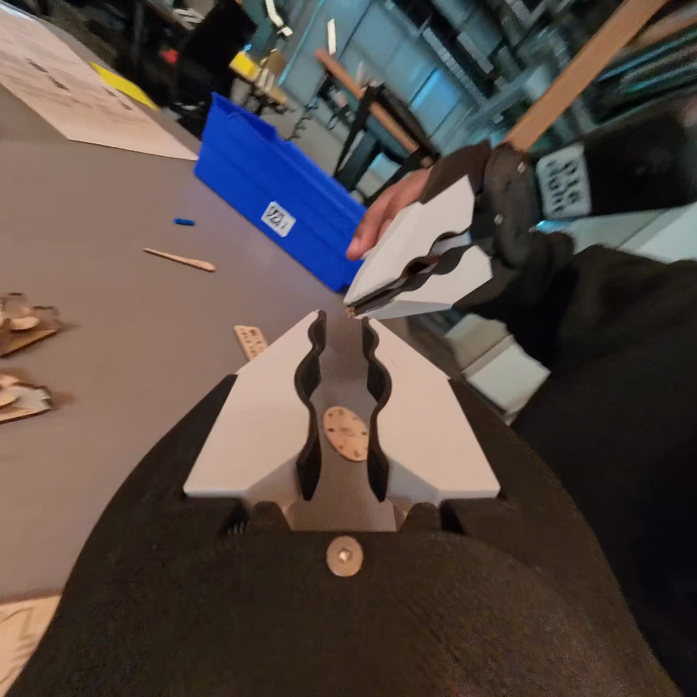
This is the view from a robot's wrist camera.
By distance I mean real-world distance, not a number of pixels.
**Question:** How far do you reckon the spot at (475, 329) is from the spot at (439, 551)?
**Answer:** About 4.029 m.

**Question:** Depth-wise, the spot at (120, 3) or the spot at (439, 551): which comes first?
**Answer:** The spot at (439, 551).

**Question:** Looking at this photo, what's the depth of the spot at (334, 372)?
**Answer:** About 0.323 m.

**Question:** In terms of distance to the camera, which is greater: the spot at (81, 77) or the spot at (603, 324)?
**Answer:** The spot at (81, 77).

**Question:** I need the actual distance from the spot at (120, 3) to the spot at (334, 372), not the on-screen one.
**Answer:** About 2.659 m.

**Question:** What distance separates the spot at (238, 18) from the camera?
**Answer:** About 1.697 m.

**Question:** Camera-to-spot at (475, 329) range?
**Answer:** About 3.757 m.

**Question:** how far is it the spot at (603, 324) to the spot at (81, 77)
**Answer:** About 0.701 m.

